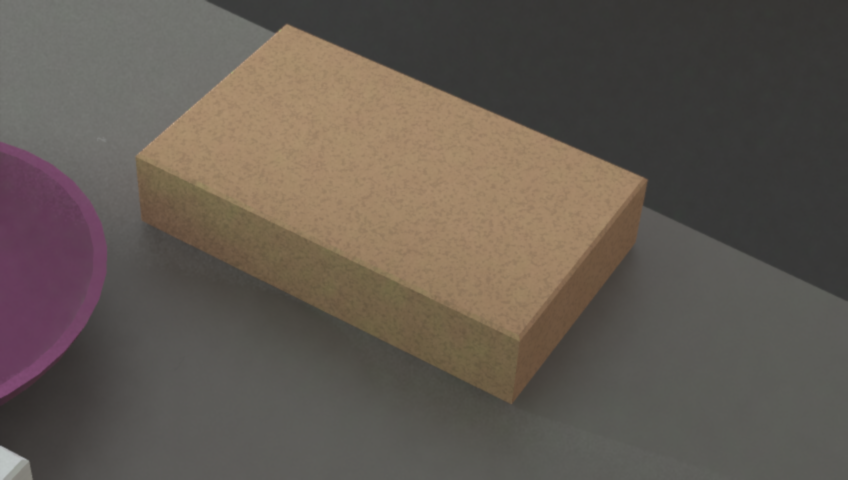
**Depth of pixel [400, 15] from the viewer?**
The depth is 2025 mm.

**Of pixel [476, 98] and pixel [616, 205], is the latter farther from the camera?**
No

**Distance, pixel [374, 53] to pixel [179, 180]?**
The distance is about 1586 mm.

